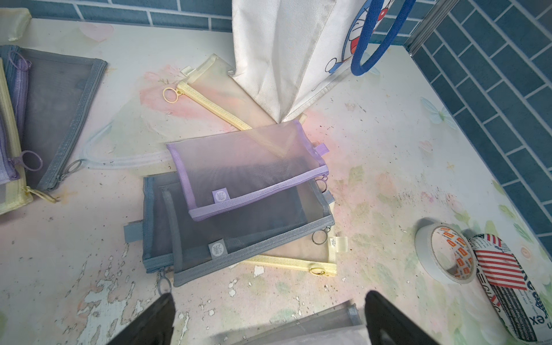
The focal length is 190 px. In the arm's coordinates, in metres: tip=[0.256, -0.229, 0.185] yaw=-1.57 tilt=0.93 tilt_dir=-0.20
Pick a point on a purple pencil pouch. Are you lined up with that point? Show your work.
Purple pencil pouch: at (234, 168)
Spot straight below the gripper: (234, 286)
Gap right in the image ≈ -0.014 m
Gap up in the image ≈ 0.161 m
Image right, in the arm's axes = (cos(yaw), sin(yaw)) = (cos(-1.57), sin(-1.57)) = (0.001, -1.000)
Image up, in the arm's axes = (-sin(yaw), cos(yaw)) = (1.000, 0.001)
Move = gap right × image right + gap up × image up = -0.014 × (0.001, -1.000) + 0.161 × (1.000, 0.001) = (0.161, 0.014) m
Goal = tip + move = (0.256, -0.229) + (0.161, 0.014) = (0.417, -0.215) m
Distance to move = √(0.161² + 0.014²) = 0.162 m
Lined up (within 0.02 m)? 0.162 ≥ 0.02, so no
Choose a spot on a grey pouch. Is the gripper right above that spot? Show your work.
Grey pouch: at (64, 78)
Spot straight below the gripper: (234, 286)
Gap right in the image ≈ -0.290 m
Gap up in the image ≈ 0.279 m
Image right, in the arm's axes = (cos(yaw), sin(yaw)) = (cos(-1.57), sin(-1.57)) = (0.001, -1.000)
Image up, in the arm's axes = (-sin(yaw), cos(yaw)) = (1.000, 0.001)
Move = gap right × image right + gap up × image up = -0.290 × (0.001, -1.000) + 0.279 × (1.000, 0.001) = (0.279, 0.290) m
Goal = tip + move = (0.256, -0.229) + (0.279, 0.290) = (0.535, 0.061) m
Distance to move = √(0.279² + 0.290²) = 0.402 m
Lined up (within 0.02 m)? 0.402 ≥ 0.02, so no
